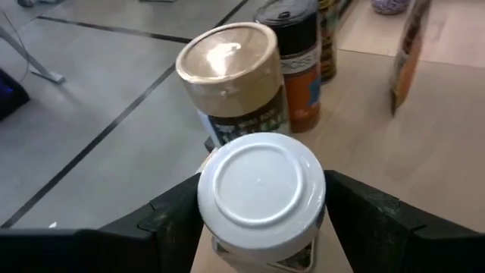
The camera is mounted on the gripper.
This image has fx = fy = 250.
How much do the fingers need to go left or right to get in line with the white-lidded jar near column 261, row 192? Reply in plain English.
Close to 0.4 cm to the left.
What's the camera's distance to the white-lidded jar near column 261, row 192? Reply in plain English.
I'd say 8.4 cm.
